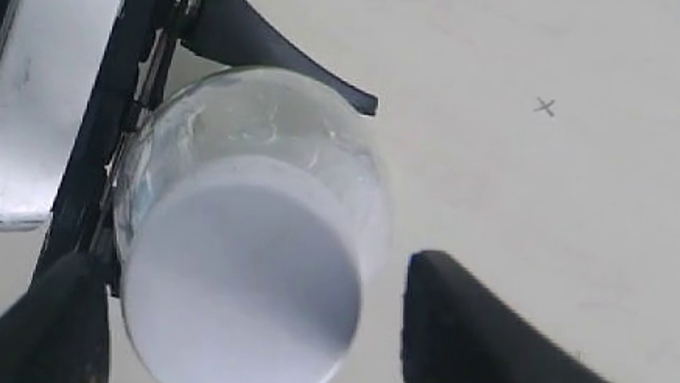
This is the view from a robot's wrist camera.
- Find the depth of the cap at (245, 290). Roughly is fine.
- Around 12 cm.
